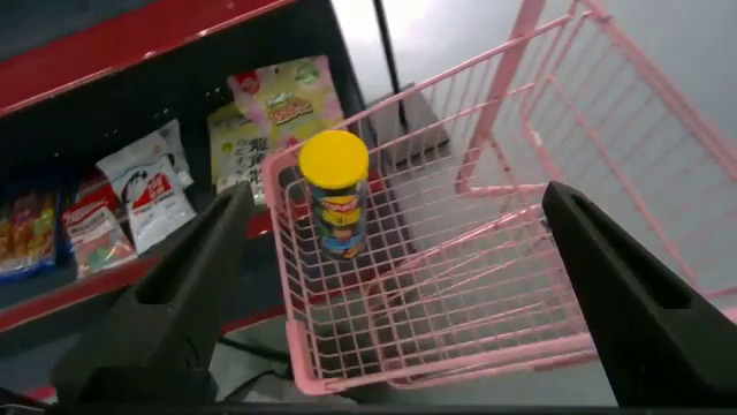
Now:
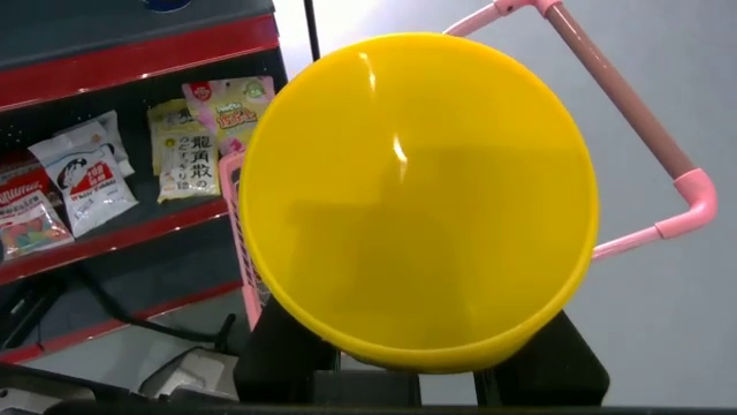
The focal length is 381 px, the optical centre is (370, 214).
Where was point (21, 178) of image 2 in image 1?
[91, 195]
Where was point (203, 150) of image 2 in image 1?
[260, 153]
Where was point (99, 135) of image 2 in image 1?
[160, 145]
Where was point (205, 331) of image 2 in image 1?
[280, 350]
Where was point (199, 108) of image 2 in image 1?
[249, 104]
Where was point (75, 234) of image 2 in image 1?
[138, 251]
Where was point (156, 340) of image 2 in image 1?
[232, 362]
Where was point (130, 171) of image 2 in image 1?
[190, 181]
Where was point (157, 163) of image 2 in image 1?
[215, 170]
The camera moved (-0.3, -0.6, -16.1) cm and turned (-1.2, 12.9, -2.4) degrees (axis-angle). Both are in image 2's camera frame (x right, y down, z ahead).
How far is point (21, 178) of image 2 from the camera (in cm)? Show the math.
Match in image 1: (91, 195)
Lens distortion: small
Without the rotation = (91, 195) rotated by (1.2, -12.9, 2.4) degrees = (-69, 165)
Shift in x = -69 - 21 = -90 px
Pixels from centre = -69 - 370 = -439 px
Depth = (focal length × move right - pixels from centre × move ahead) / shift = (381 × (-0.3) - (-439) × (-16.1)) / (-90) = (-114.3 - 7067.9) / (-90) = -7182.2 / (-90) = 79.8 cm
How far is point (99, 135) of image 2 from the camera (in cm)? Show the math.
Match in image 1: (160, 145)
Lens distortion: small
Without the rotation = (160, 145) rotated by (1.2, -12.9, 2.4) degrees = (32, 112)
Shift in x = 32 - 99 = -67 px
Pixels from centre = 32 - 370 = -338 px
Depth = (focal length × move right - pixels from centre × move ahead) / shift = (381 × (-0.3) - (-338) × (-16.1)) / (-67) = (-114.3 - 5441.8) / (-67) = -5556.1 / (-67) = 82.9 cm
